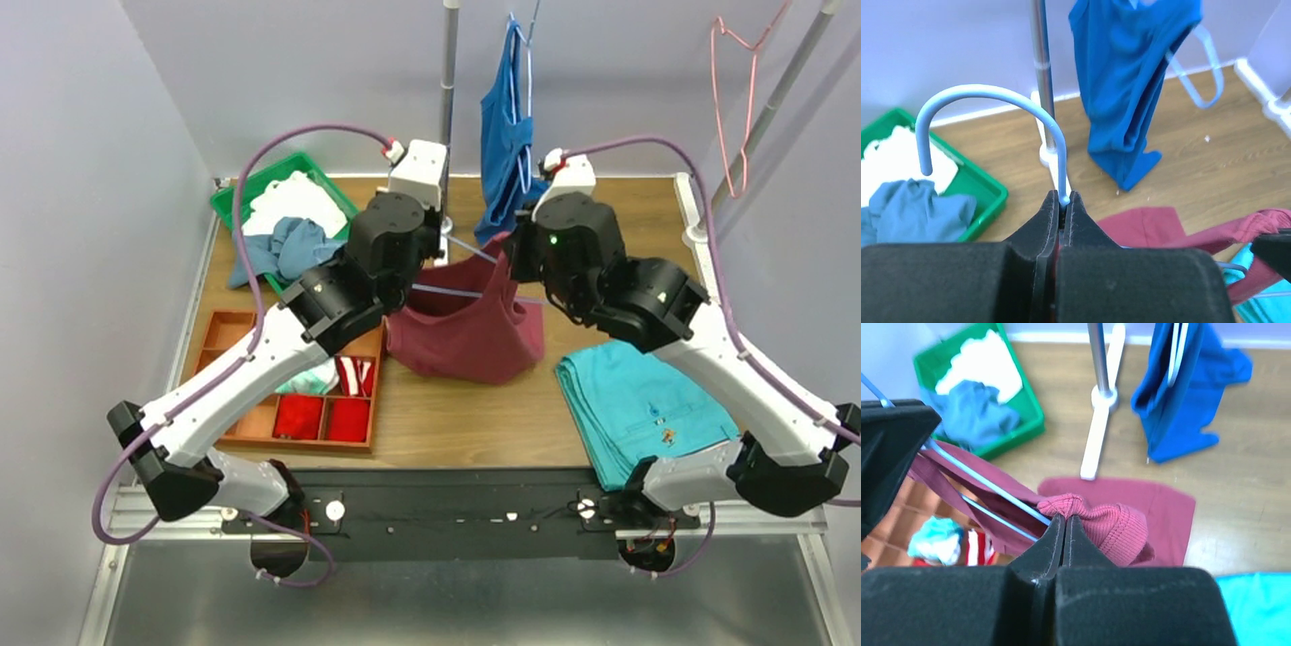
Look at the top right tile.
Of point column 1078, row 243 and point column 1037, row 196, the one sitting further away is point column 1037, row 196.
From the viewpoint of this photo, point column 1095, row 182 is 57.4 centimeters away.
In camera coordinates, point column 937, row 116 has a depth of 65.3 centimeters.
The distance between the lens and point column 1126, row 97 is 37.1 centimeters.
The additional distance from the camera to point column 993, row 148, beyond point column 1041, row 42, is 26.9 centimeters.
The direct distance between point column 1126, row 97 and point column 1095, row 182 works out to 24.5 centimeters.
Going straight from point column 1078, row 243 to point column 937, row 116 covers 68.9 centimeters.
